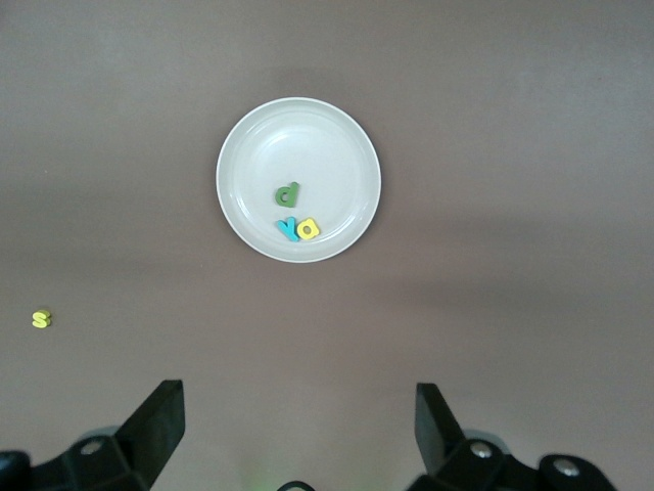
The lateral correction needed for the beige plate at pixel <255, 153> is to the left.
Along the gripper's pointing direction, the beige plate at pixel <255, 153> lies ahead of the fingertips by 33.8 cm.
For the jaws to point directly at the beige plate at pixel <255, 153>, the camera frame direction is up.
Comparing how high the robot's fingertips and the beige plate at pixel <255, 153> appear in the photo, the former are lower.
